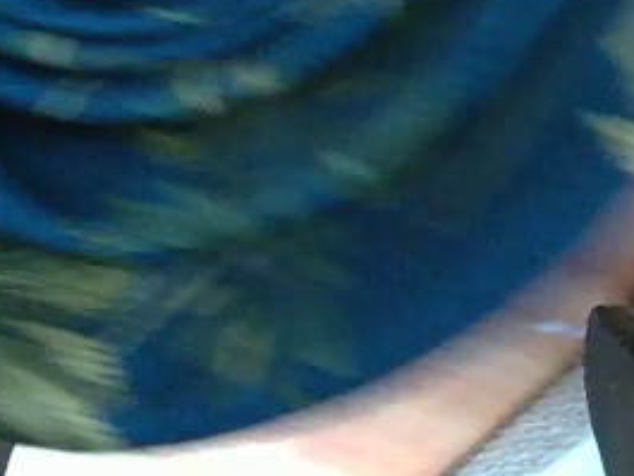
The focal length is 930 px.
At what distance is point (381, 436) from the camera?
17.1 centimetres

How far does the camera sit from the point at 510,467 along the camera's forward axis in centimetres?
17.6

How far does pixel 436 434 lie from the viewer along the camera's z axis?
0.560 feet

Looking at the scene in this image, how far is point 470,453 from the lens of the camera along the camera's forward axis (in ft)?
0.57

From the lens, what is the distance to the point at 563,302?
0.15m
